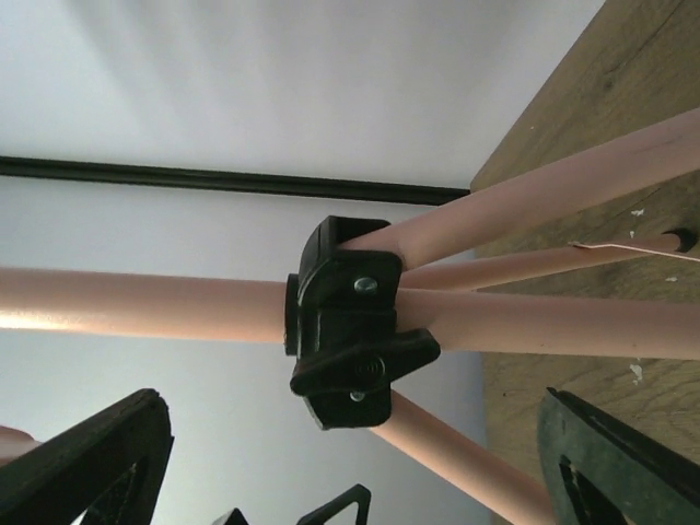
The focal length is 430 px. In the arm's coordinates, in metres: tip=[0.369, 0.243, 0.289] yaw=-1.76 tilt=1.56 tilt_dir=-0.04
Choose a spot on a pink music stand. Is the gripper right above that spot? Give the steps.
Pink music stand: pixel (142, 304)
Spot straight below the gripper: right of the image
Offset right in the image ≈ 0.002 m
Offset up in the image ≈ 0.029 m
Image right, in the arm's axes = (cos(yaw), sin(yaw)) = (cos(-1.76), sin(-1.76)) = (-0.188, -0.982)
Image up, in the arm's axes = (-sin(yaw), cos(yaw)) = (0.982, -0.188)
Move = offset right × image right + offset up × image up = 0.002 × (-0.188, -0.982) + 0.029 × (0.982, -0.188) = (0.028, -0.007) m
New position = tip + move = (0.369, 0.243) + (0.028, -0.007) = (0.397, 0.236) m
Distance to move = √(0.028² + (-0.007)²) = 0.029 m
Lined up (within 0.02 m)? 0.029 ≥ 0.02, so no
